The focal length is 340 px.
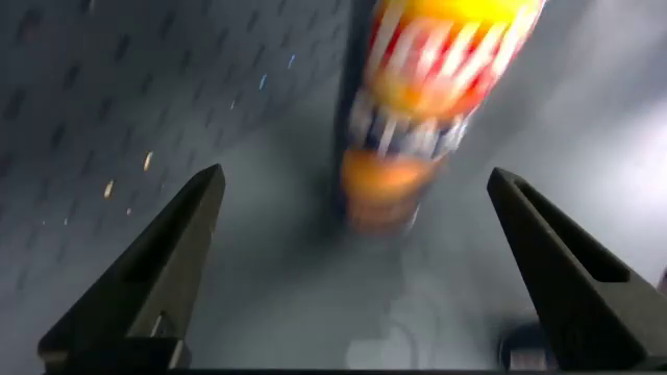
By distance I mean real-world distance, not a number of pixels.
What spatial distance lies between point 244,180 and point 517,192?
7.83 inches

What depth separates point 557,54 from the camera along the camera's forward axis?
1.051ft

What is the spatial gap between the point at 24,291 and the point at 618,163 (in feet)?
1.44

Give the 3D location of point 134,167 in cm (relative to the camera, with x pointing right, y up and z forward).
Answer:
(-13.9, 1.9, 23.6)

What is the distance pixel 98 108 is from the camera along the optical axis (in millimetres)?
194

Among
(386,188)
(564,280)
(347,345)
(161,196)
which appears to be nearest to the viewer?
(564,280)

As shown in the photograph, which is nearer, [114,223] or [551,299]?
[551,299]

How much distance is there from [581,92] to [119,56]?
35.4cm

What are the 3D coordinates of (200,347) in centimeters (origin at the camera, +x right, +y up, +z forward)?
(-8.2, -9.4, 20.7)

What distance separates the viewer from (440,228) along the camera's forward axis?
23.9 cm

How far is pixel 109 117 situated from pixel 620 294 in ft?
0.80

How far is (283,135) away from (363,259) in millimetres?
121

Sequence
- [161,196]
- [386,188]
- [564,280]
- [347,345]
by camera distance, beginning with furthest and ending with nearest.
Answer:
[161,196]
[347,345]
[386,188]
[564,280]

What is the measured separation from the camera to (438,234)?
0.24 metres

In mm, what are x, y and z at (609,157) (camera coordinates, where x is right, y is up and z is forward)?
(215, 29, 265)

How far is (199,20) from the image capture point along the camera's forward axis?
0.20 metres

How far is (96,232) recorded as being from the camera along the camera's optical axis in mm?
243

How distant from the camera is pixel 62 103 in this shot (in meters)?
0.18

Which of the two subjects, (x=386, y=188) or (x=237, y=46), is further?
(x=237, y=46)

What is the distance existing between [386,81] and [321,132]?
17.2 centimetres

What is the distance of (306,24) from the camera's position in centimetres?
26.4

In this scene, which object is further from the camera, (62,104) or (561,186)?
(561,186)

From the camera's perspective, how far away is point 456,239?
23.5 centimetres
